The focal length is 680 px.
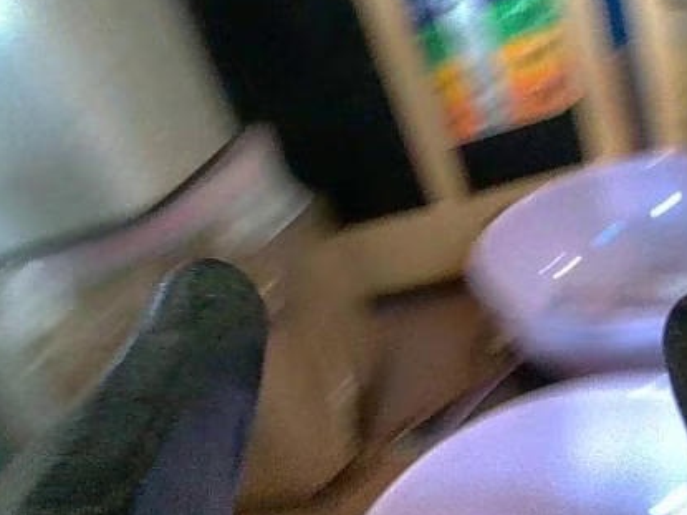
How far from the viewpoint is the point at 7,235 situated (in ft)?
0.826

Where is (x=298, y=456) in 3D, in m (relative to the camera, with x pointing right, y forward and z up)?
(-0.019, 0.284, -0.085)

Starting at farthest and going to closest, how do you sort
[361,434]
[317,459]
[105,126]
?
[361,434]
[317,459]
[105,126]

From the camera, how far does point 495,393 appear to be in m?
0.278

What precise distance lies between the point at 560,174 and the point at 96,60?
0.225 m

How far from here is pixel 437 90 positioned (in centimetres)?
33.6

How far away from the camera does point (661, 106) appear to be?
322 millimetres

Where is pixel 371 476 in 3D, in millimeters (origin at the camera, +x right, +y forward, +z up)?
(13, 302, -100)

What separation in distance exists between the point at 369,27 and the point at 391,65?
0.021m

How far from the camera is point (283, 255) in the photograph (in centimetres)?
28.0

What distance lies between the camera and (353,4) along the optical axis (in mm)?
325

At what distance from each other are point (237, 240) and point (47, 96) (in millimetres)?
79

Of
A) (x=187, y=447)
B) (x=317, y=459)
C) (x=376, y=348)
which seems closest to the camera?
(x=187, y=447)

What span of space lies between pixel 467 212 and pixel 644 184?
9.4 cm

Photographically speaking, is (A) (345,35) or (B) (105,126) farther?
(A) (345,35)

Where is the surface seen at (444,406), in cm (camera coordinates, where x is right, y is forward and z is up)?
(4.8, 31.3, -7.1)

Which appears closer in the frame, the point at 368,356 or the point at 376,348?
the point at 368,356

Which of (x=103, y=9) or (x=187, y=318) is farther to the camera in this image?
(x=103, y=9)

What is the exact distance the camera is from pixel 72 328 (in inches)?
10.25

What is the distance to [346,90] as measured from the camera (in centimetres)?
34.6

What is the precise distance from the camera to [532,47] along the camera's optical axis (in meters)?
0.318

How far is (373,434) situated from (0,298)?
0.170 metres

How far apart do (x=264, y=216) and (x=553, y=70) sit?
0.528 feet
